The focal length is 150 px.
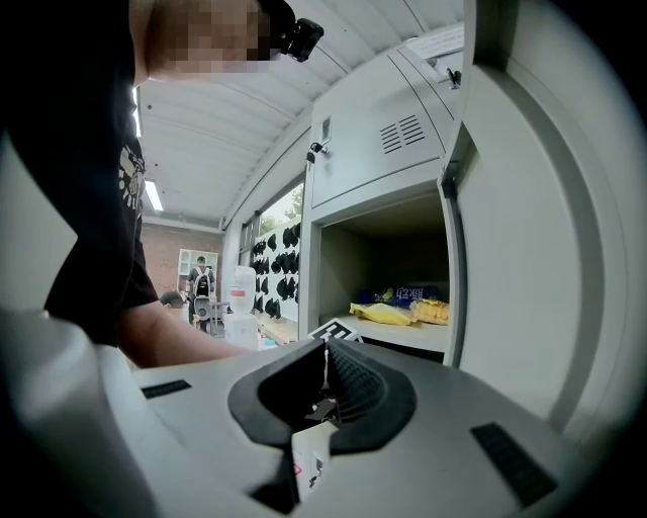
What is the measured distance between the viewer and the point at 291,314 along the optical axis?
1.74 m

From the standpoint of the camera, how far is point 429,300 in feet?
0.88

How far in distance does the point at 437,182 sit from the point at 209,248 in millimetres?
4767

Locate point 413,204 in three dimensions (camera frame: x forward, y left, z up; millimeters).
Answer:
(222, -148, 97)

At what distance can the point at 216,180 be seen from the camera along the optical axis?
85.51 inches

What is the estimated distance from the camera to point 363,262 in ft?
1.57

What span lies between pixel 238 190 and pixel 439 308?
335.0cm

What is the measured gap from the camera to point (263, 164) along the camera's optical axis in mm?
1727

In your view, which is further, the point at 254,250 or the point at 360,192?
the point at 254,250

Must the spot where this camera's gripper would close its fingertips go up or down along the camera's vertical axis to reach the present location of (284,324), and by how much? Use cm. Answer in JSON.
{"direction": "down", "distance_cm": 75.2}

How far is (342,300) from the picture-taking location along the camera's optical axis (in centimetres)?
39.0

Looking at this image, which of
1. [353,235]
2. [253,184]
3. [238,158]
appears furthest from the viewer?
[253,184]

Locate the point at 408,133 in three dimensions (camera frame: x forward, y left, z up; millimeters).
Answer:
(174, -130, 201)

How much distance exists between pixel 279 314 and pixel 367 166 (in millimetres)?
2045

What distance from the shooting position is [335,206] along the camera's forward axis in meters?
0.28

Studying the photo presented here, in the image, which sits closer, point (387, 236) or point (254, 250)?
point (387, 236)

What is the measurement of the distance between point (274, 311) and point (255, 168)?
2151 millimetres

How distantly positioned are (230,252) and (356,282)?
3.72 meters

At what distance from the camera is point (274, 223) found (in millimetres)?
2294

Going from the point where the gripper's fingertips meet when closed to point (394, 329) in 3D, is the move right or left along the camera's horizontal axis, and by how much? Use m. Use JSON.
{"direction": "right", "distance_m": 0.131}

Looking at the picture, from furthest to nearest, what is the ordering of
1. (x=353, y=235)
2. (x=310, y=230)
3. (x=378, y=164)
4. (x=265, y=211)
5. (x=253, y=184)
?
(x=265, y=211)
(x=253, y=184)
(x=353, y=235)
(x=310, y=230)
(x=378, y=164)

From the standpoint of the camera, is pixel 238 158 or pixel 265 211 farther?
pixel 265 211

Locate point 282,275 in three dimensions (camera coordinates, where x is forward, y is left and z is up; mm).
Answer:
(1933, 548, -161)

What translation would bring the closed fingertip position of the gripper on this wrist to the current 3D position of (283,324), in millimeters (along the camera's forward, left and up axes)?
(1808, 541, -761)

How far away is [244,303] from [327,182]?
158.4cm

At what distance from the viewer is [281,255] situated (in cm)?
195.0

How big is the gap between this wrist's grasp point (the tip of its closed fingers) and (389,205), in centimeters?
21.7
